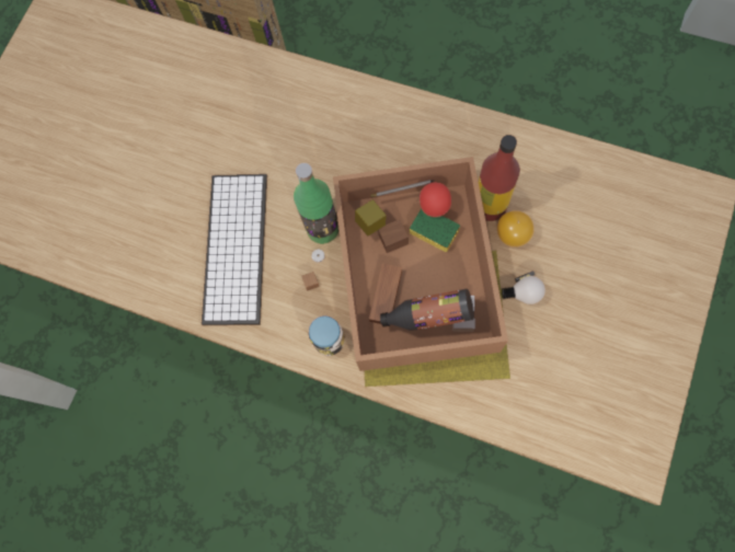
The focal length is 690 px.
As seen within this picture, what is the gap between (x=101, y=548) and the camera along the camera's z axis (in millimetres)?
2274

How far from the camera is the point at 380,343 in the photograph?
4.855 ft

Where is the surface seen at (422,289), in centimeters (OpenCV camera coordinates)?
(12.0, 3.0, 150.9)

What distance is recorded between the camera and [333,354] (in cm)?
146.9

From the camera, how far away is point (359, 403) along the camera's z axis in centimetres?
236.6

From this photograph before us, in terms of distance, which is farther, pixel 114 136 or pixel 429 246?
pixel 114 136

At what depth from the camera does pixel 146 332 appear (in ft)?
8.144

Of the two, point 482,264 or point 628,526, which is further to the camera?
point 628,526

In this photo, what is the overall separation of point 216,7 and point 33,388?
1.342m

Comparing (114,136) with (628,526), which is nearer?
(114,136)

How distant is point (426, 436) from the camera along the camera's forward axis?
91.41 inches

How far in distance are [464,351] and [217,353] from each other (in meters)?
1.285

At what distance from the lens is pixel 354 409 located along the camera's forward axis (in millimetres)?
2362

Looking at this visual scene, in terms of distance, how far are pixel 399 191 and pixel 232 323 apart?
47.3 cm

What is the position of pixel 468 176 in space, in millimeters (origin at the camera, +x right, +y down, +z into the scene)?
(218, -215, 1504)

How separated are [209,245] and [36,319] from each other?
131.0 centimetres

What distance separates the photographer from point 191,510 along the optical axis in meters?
2.293
